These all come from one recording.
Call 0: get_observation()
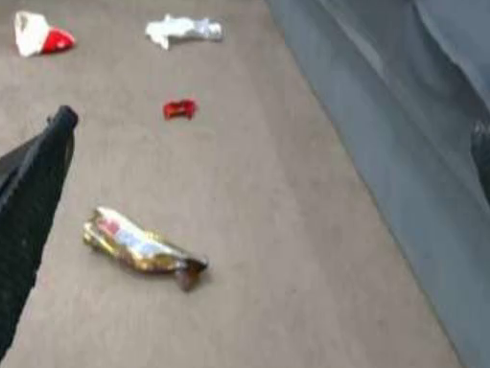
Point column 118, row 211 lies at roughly 76.5 centimetres from the camera.
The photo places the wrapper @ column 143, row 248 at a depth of 68.4 centimetres.
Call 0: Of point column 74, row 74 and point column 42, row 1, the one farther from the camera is point column 42, row 1.
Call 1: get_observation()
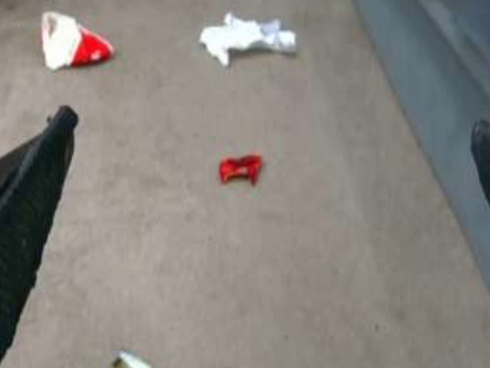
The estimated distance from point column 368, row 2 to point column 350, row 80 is 20.6 centimetres.
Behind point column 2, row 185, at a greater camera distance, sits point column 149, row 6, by 103.4 centimetres.
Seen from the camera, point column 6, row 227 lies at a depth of 8.2 centimetres.
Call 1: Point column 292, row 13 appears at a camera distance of 112.5 centimetres.
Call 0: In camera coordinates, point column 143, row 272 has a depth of 67.6 centimetres.
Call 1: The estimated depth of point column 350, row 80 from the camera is 93.7 centimetres.
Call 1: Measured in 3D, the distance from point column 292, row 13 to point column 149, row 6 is 34.3 centimetres.
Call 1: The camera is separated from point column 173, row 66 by 94.3 centimetres.
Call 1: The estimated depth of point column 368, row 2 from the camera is 105.6 centimetres.
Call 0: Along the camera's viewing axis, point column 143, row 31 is 127.9 centimetres out.
